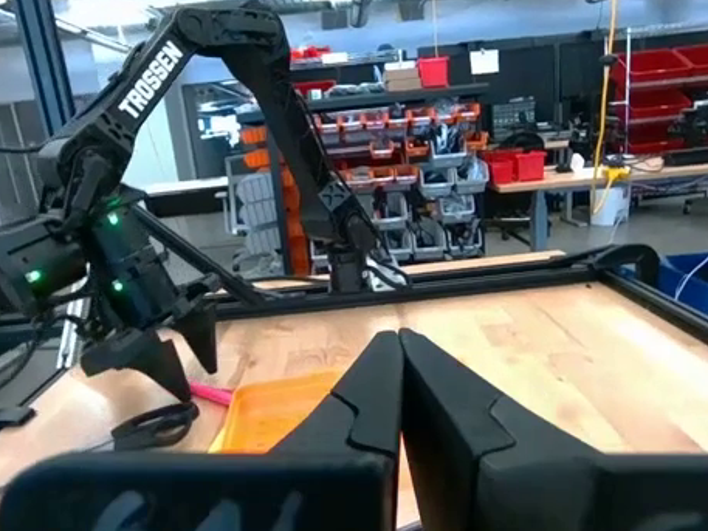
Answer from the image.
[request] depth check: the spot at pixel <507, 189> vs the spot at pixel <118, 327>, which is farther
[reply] The spot at pixel <507, 189> is the farther one.
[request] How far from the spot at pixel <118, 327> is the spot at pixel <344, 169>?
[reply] It comes to 1.90 m.
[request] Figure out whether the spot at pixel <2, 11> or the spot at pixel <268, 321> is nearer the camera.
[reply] Closer: the spot at pixel <268, 321>
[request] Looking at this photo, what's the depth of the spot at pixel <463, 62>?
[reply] Looks like 4.12 m.
